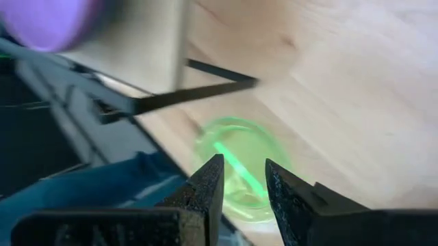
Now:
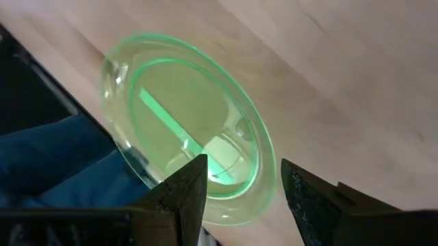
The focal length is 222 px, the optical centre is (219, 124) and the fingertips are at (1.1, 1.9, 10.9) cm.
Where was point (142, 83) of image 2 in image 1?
[220, 138]
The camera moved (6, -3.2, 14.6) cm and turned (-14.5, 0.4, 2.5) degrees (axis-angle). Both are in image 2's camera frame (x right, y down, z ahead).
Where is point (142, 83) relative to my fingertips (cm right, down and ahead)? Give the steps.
Match in image 1: (220, 138)
Lens distortion: small
With the camera's turn undone = (220, 138) rotated by (14.5, -0.4, -2.5) degrees = (218, 81)
Disparity in x = 218 - 142 = 76 px
Pixels from centre = 218 - 219 = -1 px
Depth = (focal length * move right - pixels from centre * move ahead) / disparity = (222 * 6 - (-1) * 14.6) / 76 = (1332 - (-14.6)) / 76 = 1346.6 / 76 = 17.7 cm
Right of the camera = (x - centre x) * depth / focal length = (142 - 219) * 17.7 / 222 = -6.1 cm
Down from the camera = (y - centre y) * depth / focal length = (83 - 124) * 17.7 / 222 = -3.3 cm
Offset = (right, down, depth) - fingertips = (-6.1, -3.3, 17.7) - (1.1, 1.9, 10.9) = (-7.2, -5.2, 6.8) cm
Between the fingers? no
